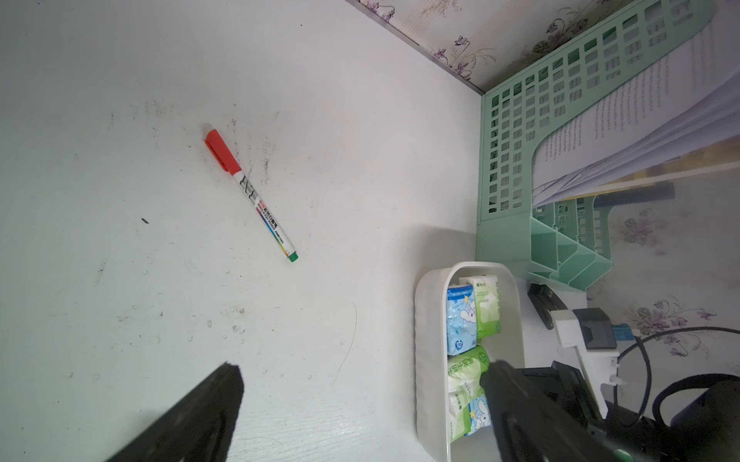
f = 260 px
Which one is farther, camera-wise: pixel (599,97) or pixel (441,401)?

pixel (599,97)

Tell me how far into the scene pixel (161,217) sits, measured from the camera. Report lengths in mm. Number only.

228

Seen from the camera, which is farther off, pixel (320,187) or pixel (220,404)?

pixel (320,187)

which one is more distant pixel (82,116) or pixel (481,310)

pixel (481,310)

